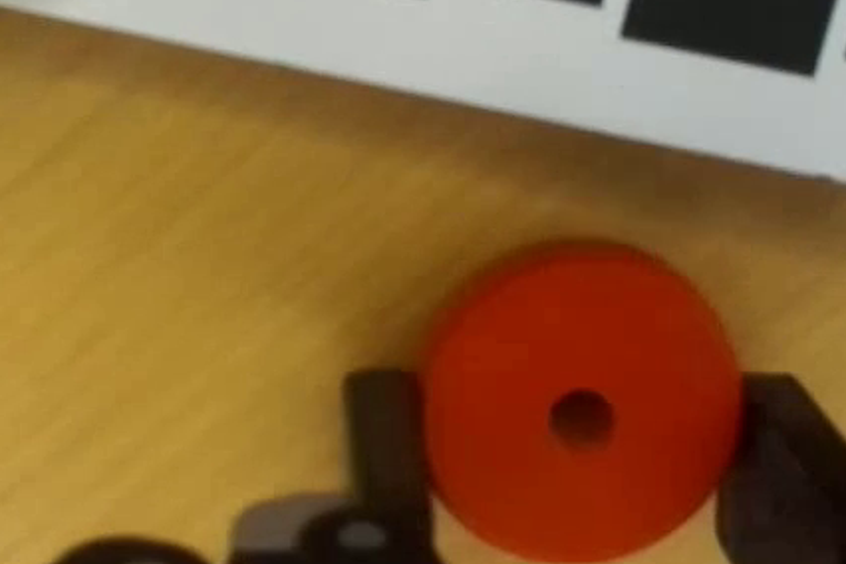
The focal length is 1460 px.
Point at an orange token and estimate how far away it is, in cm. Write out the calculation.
Location: (582, 491)
Edge pixels: (568, 241), (596, 562)
Size in the image = √((596 - 568)² + (562 - 241)²) = 322 px
Actual size ≈ 3.7 cm
Distance = focal length × actual size / size in the image = 1460 × 3.7 / 322 = 16.8 cm
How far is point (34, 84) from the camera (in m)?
0.17
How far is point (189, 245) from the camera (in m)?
0.17
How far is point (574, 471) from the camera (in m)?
0.16
